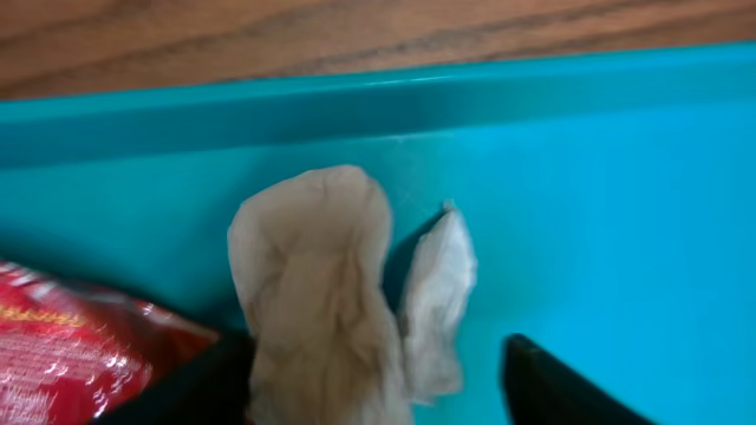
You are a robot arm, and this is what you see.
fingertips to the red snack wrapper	7.7 centimetres
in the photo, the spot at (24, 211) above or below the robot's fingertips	above
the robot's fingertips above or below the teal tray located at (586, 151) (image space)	below
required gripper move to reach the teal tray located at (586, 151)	7.5 centimetres to the right; 3.2 centimetres up; 6.2 centimetres forward
